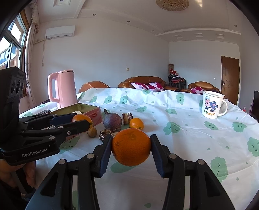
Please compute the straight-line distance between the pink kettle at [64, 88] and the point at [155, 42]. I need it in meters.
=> 4.31 meters.
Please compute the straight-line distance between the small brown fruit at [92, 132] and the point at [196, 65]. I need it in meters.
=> 4.64 meters.
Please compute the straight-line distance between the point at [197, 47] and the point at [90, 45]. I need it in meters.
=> 4.15 meters.
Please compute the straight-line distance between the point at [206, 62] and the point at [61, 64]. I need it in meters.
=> 4.98 meters.
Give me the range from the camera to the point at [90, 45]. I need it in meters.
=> 2.08 meters.
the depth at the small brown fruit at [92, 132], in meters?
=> 0.22 meters.
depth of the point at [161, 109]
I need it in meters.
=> 0.39 meters.
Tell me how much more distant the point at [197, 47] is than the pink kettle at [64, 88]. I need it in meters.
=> 2.40 meters.
